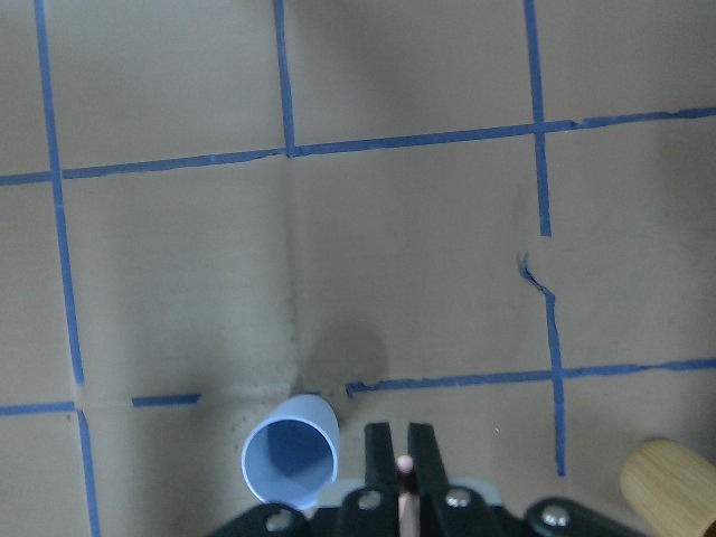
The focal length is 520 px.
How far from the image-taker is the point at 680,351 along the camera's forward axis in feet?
1.624

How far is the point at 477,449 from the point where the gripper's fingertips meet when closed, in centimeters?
38.7

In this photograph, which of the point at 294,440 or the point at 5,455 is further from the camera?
the point at 5,455

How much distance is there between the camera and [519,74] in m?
0.493

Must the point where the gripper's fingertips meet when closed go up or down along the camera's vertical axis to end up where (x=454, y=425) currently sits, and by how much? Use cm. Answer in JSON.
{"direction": "down", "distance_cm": 9.9}

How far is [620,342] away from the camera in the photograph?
49.9cm

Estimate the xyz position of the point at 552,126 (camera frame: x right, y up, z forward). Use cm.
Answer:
(17.9, 13.2, 49.4)

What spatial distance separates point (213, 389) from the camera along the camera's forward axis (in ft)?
1.728

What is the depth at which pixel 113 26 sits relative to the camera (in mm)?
516

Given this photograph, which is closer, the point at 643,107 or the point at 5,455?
the point at 643,107

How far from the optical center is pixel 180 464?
53.3 centimetres

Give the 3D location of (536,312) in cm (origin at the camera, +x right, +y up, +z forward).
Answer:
(16.7, -4.6, 50.2)

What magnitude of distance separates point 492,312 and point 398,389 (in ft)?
0.394

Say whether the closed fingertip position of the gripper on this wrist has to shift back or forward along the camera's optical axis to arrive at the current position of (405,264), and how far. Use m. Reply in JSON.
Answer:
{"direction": "forward", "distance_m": 0.349}

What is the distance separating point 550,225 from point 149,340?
41.7 centimetres

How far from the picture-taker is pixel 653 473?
457 mm

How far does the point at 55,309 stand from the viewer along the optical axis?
533 millimetres

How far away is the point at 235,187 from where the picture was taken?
51.5cm

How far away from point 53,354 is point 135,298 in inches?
4.26

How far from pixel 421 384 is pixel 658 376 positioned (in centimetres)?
22.8

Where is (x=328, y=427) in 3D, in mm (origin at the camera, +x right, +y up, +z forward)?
(-31, -140, 444)

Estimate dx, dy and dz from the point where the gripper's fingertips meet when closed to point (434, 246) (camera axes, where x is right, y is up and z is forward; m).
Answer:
(0.058, 0.078, 0.346)

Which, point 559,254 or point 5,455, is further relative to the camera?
point 5,455

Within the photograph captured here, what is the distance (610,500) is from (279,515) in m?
0.510

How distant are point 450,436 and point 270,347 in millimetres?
201
